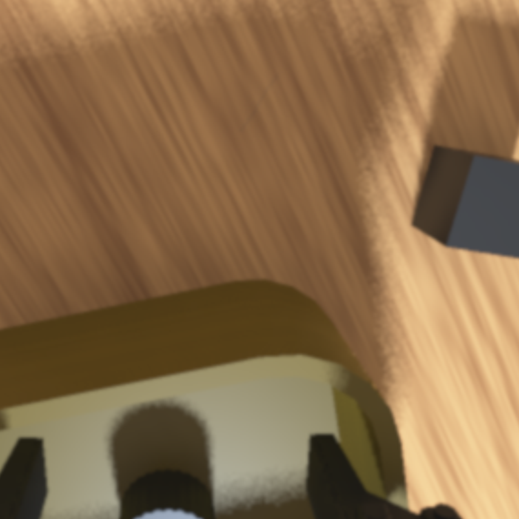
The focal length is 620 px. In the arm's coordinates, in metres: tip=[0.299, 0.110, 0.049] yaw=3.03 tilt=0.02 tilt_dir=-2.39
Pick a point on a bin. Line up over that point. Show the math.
Bin: at (135, 441)
Where the gripper would land: (175, 408)
Offset right in the image: about -0.013 m
Offset up in the image: about -0.011 m
Image right, in the arm's axes = (cos(yaw), sin(yaw)) = (cos(3.03), sin(3.03)) = (-0.994, 0.111)
Image up, in the arm's axes = (-sin(yaw), cos(yaw)) = (-0.111, -0.994)
Move = offset right * image right + offset up * image up = -0.013 * (-0.994, 0.111) + (-0.011) * (-0.111, -0.994) = (0.014, 0.009) m
Target = tip + move = (0.299, 0.110) + (0.014, 0.009) = (0.313, 0.119) m
Length of the move = sqrt(0.014^2 + 0.009^2) = 0.017 m
Lined up already (within 0.02 m)? 0.017 < 0.02, so yes
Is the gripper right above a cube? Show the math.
Cube: at (485, 203)
Where the gripper would land: (175, 408)
Offset right in the image: about 0.078 m
Offset up in the image: about 0.068 m
Image right, in the arm's axes = (cos(yaw), sin(yaw)) = (cos(3.03), sin(3.03)) = (-0.994, 0.111)
Image up, in the arm's axes = (-sin(yaw), cos(yaw)) = (-0.111, -0.994)
Move = offset right * image right + offset up * image up = 0.078 * (-0.994, 0.111) + 0.068 * (-0.111, -0.994) = (-0.085, -0.059) m
Target = tip + move = (0.299, 0.110) + (-0.085, -0.059) = (0.214, 0.051) m
Length of the move = sqrt((-0.085)^2 + (-0.059)^2) = 0.103 m
Lined up (within 0.02 m)? 0.103 >= 0.02, so no
